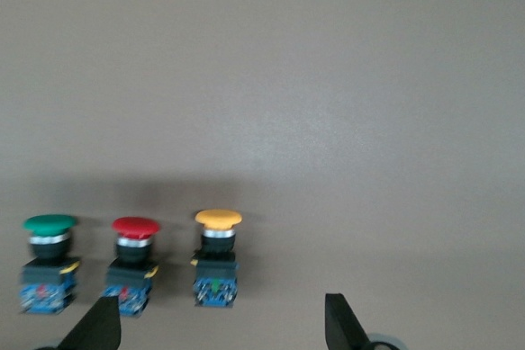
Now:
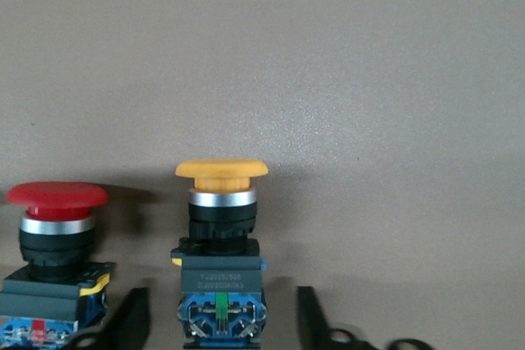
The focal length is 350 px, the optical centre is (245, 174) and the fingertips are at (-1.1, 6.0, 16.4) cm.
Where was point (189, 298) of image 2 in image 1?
[199, 281]
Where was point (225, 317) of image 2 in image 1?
[216, 291]
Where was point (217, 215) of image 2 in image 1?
[215, 241]
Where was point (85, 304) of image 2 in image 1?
[146, 282]
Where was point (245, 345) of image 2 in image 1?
[225, 305]
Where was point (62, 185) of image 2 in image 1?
[137, 221]
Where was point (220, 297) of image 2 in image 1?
[214, 281]
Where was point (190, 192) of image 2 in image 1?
[202, 229]
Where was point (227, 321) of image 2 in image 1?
[217, 293]
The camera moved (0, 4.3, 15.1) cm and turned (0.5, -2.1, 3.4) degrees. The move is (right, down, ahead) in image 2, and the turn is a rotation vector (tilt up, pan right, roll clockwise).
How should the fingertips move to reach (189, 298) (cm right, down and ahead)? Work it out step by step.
Match in image 1: (199, 281)
Lens distortion: small
Without the rotation = (199, 281) rotated by (-0.5, 2.1, -3.4) degrees = (218, 286)
Parallax in x = 218 − 189 = 29 px
Pixels from centre = 218 − 245 = -27 px
Depth = (focal length × move right − pixels from centre × move ahead) / parallax = (350 × 0 − (-27) × 15.1) / 29 = (0 − (-407.7)) / 29 = 407.7 / 29 = 14.1 cm
Right of the camera = (x − centre x) × depth / focal length = (189 − 245) × 14.1 / 350 = -2.3 cm
Down from the camera = (y − centre y) × depth / focal length = (298 − 174) × 14.1 / 350 = 5.0 cm
From the fingertips = (right, down, depth) − fingertips = (-2.3, 5.0, 14.1) − (-1.1, 6.0, 16.4) = (-1.2, -1.0, -2.3) cm
Would closing now pinch that exact spot? maybe
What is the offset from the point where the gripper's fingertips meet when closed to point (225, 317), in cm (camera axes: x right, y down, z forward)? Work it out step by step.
Match in image 1: (216, 291)
Lens distortion: small
Without the rotation = (216, 291) rotated by (-0.5, 2.1, -3.4) degrees = (236, 295)
Parallax in y = 295 − 317 = -22 px
Pixels from centre = 295 − 174 = 121 px
Depth = (focal length × move down − pixels from centre × move ahead) / parallax = (350 × 4.3 − 121 × 15.1) / (-22) = (1505 − 1827.1) / (-22) = -322.1 / (-22) = 14.6 cm
Right of the camera = (x − centre x) × depth / focal length = (225 − 245) × 14.6 / 350 = -0.8 cm
Down from the camera = (y − centre y) × depth / focal length = (317 − 174) × 14.6 / 350 = 6.0 cm
From the fingertips = (right, down, depth) − fingertips = (-0.8, 6.0, 14.6) − (-1.1, 6.0, 16.4) = (0.3, 0.0, -1.8) cm
Would closing now pinch that exact spot? yes
